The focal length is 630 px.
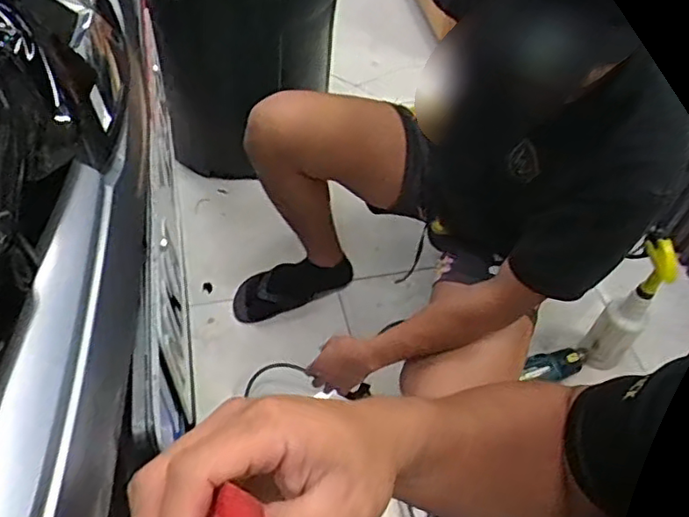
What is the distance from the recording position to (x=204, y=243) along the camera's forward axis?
1.415m

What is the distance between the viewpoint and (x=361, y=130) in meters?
1.017

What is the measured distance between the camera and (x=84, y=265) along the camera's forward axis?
342 millimetres

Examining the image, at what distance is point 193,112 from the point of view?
53.41 inches

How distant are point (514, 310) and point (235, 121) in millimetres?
763

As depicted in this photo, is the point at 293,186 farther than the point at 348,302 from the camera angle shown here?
No

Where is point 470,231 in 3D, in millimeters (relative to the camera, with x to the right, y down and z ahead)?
(229, -49, 1136)

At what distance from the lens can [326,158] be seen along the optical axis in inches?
41.87

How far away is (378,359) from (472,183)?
0.324 m

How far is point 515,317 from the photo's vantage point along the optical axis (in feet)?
3.126

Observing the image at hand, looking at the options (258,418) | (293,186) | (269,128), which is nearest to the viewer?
(258,418)

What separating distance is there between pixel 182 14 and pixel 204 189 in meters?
0.432

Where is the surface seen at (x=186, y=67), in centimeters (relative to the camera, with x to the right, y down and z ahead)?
(-31.9, -38.6, 126.7)

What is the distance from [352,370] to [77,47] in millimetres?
750

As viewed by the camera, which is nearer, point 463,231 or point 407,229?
point 463,231

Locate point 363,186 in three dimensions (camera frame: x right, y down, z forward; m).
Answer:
(0.034, -0.128, 1.115)

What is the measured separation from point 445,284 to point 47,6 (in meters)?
0.777

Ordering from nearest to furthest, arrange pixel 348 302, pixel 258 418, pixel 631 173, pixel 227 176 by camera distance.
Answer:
pixel 258 418
pixel 631 173
pixel 348 302
pixel 227 176

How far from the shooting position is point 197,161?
4.773ft

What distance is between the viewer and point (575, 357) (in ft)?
4.069

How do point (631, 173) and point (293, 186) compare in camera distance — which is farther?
point (293, 186)

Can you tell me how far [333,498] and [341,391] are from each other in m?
0.868

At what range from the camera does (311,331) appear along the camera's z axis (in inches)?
51.52
